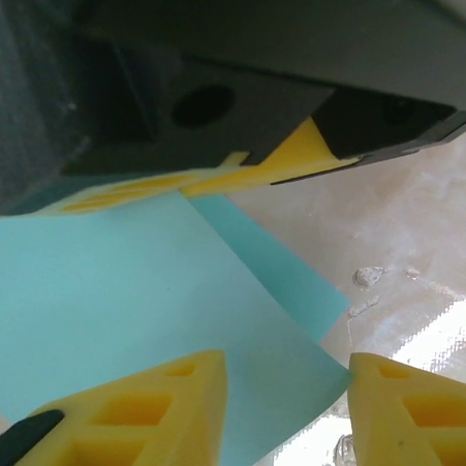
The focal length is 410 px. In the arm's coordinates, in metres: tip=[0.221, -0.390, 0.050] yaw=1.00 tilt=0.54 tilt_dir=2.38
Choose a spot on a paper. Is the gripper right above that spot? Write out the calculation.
Paper: pixel (79, 302)
Spot straight below the gripper: (274, 337)
Error right in the picture ≈ -0.061 m
Error up in the picture ≈ 0.012 m
Picture right, in the arm's axes = (cos(yaw), sin(yaw)) = (cos(1.00), sin(1.00)) = (0.540, 0.841)
Picture up, in the arm's axes = (-sin(yaw), cos(yaw)) = (-0.841, 0.540)
Move = error right × picture right + error up × picture up = -0.061 × (0.540, 0.841) + 0.012 × (-0.841, 0.540) = (-0.043, -0.045) m
Target = tip + move = (0.221, -0.390) + (-0.043, -0.045) = (0.178, -0.435) m
Distance to move = √((-0.043)² + (-0.045)²) = 0.062 m
Lined up (within 0.02 m)? 0.062 ≥ 0.02, so no
